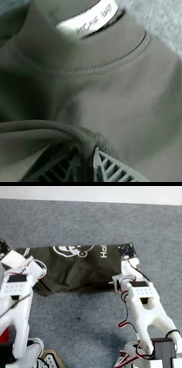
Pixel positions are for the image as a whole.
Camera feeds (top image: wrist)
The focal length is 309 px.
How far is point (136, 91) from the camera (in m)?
0.182
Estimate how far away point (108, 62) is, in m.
0.164
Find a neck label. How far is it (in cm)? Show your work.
Location: (86, 15)
Opposite edges: (85, 11), (96, 30)
Apparent size = √((96 - 85)² + (30 - 11)²) = 22 px
True size ≈ 1.1 cm
Distance = focal length · true size / apparent size = 309 · 1.1 / 22 = 15.5 cm
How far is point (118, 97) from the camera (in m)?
0.176
